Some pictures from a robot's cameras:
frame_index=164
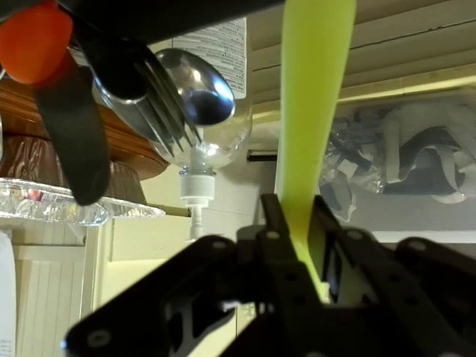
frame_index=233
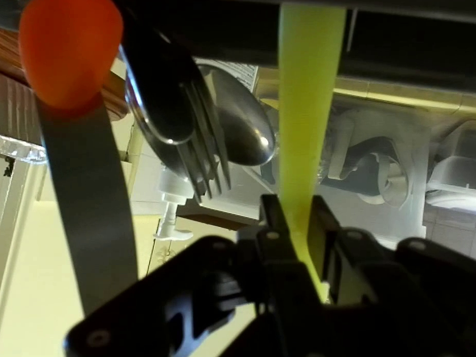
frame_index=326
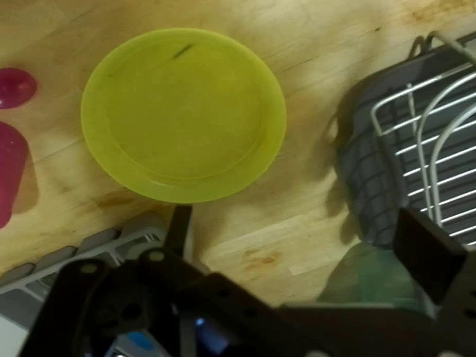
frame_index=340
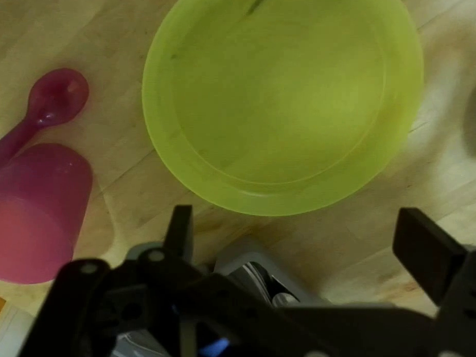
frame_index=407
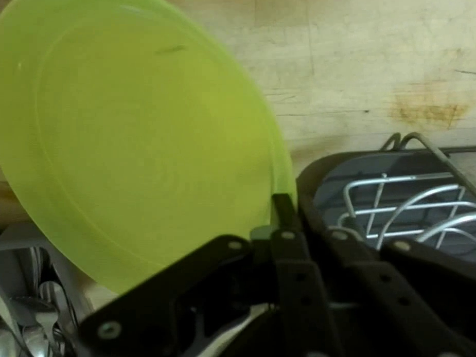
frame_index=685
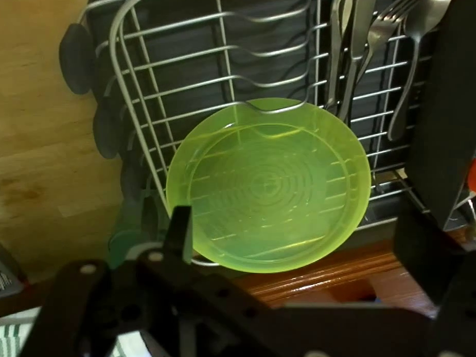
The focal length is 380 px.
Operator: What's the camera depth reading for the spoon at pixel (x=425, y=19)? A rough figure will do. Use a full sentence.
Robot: The estimated depth of the spoon at pixel (x=425, y=19) from the camera is 367 mm.
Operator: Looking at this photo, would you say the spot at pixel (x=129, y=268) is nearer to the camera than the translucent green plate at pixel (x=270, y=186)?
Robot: yes
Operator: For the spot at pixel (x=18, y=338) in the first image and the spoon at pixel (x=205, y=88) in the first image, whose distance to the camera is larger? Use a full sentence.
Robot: For the spot at pixel (x=18, y=338) in the first image versus the spoon at pixel (x=205, y=88) in the first image, the deeper object is the spot at pixel (x=18, y=338) in the first image.
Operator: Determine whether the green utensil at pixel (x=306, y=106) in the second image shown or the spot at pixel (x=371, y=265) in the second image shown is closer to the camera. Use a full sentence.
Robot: From the camera's viewpoint, the closer of the green utensil at pixel (x=306, y=106) in the second image shown and the spot at pixel (x=371, y=265) in the second image shown is the spot at pixel (x=371, y=265) in the second image shown.
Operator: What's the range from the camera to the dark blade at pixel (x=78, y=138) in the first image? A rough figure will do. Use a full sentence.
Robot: From where the picture was taken, the dark blade at pixel (x=78, y=138) in the first image is about 138 mm away.
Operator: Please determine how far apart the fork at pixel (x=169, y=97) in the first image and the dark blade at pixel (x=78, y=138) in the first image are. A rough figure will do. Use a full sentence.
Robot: A string stretched from the fork at pixel (x=169, y=97) in the first image to the dark blade at pixel (x=78, y=138) in the first image would measure 72 mm.
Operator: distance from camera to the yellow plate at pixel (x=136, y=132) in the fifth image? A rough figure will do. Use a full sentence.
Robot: The camera sees the yellow plate at pixel (x=136, y=132) in the fifth image at a depth of 188 mm.
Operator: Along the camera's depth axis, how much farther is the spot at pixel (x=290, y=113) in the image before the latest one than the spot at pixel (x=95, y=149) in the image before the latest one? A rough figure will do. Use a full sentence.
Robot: The difference in camera distance, the spot at pixel (x=290, y=113) in the image before the latest one minus the spot at pixel (x=95, y=149) in the image before the latest one, is 105 mm.
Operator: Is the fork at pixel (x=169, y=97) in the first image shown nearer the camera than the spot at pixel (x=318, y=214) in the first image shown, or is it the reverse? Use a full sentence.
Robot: Between the fork at pixel (x=169, y=97) in the first image shown and the spot at pixel (x=318, y=214) in the first image shown, the one that comes first in depth is the spot at pixel (x=318, y=214) in the first image shown.
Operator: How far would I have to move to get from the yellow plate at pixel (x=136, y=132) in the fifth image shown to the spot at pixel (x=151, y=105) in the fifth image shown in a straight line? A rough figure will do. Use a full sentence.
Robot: A string stretched from the yellow plate at pixel (x=136, y=132) in the fifth image shown to the spot at pixel (x=151, y=105) in the fifth image shown would measure 21 mm.
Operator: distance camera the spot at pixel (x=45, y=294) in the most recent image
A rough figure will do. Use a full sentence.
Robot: Looking through the camera, the spot at pixel (x=45, y=294) in the most recent image is about 600 mm away.
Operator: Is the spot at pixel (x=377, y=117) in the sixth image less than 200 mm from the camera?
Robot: no
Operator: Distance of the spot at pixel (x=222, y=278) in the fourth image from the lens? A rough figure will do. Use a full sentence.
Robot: The range from the camera to the spot at pixel (x=222, y=278) in the fourth image is 97 mm.
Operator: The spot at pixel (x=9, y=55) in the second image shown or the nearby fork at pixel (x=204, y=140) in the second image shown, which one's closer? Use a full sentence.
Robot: Weighing the nearby fork at pixel (x=204, y=140) in the second image shown against the spot at pixel (x=9, y=55) in the second image shown for camera distance, the nearer is the nearby fork at pixel (x=204, y=140) in the second image shown.
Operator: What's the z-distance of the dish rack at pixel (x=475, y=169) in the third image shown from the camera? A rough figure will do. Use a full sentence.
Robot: The camera is separated from the dish rack at pixel (x=475, y=169) in the third image shown by 376 mm.
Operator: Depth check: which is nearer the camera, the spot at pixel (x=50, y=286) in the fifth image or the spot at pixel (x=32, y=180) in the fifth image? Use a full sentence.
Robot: Of the two, the spot at pixel (x=50, y=286) in the fifth image and the spot at pixel (x=32, y=180) in the fifth image, the one nearest the camera is the spot at pixel (x=32, y=180) in the fifth image.
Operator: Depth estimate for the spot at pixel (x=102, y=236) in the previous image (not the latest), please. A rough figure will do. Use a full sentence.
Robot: Relative to the camera, the spot at pixel (x=102, y=236) in the previous image (not the latest) sits at a depth of 246 mm.
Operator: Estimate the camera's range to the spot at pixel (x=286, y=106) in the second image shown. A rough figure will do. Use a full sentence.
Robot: The distance between the lens and the spot at pixel (x=286, y=106) in the second image shown is 138 mm.
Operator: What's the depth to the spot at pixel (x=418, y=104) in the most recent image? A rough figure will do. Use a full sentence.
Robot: The estimated depth of the spot at pixel (x=418, y=104) in the most recent image from the camera is 444 mm.
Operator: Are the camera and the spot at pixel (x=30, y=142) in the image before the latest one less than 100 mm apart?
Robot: no
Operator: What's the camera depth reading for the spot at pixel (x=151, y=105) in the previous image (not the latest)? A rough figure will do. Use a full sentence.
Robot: The spot at pixel (x=151, y=105) in the previous image (not the latest) is at a depth of 175 mm.
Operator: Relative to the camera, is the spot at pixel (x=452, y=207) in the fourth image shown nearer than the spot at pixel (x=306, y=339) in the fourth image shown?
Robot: no
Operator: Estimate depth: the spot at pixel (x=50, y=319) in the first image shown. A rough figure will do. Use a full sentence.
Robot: Seen from the camera, the spot at pixel (x=50, y=319) in the first image shown lies at a depth of 1985 mm.
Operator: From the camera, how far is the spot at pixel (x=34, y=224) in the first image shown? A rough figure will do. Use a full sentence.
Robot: Along the camera's viewing axis, the spot at pixel (x=34, y=224) in the first image shown is 2126 mm out.
